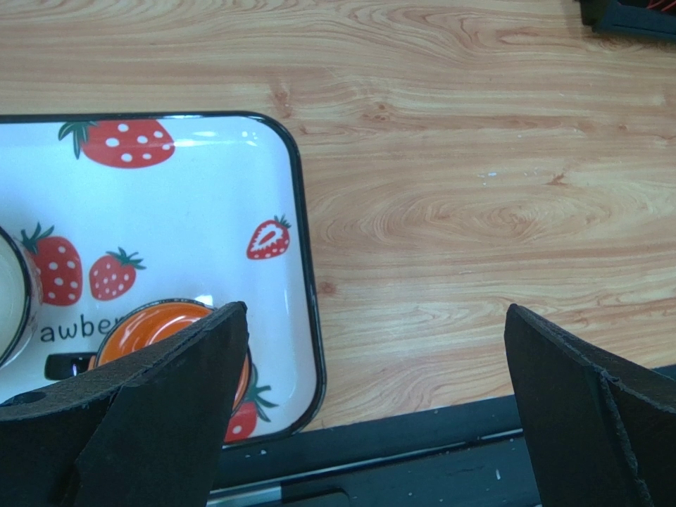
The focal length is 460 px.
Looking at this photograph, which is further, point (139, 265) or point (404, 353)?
point (404, 353)

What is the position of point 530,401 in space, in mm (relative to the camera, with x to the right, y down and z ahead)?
(52, 40, 119)

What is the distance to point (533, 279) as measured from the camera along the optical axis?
1.416ft

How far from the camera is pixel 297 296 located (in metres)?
0.383

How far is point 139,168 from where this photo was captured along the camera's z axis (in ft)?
1.246

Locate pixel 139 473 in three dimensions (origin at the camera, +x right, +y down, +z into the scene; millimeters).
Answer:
(-36, 40, 85)

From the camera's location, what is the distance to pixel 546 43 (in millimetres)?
472

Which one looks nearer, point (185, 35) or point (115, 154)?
point (115, 154)

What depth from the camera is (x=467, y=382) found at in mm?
406

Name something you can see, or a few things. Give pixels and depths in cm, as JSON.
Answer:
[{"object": "strawberry-print tray", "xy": [186, 179], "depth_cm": 38.5}, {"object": "orange cup", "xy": [148, 327], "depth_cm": 28.0}]

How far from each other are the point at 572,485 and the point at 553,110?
1.498 feet

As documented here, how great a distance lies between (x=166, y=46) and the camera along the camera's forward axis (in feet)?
1.316

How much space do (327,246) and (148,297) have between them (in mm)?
148

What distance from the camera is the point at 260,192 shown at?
0.392m

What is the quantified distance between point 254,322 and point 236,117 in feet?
0.556

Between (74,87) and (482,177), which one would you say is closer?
(74,87)

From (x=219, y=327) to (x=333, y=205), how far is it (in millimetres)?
290

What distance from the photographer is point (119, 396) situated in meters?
0.079
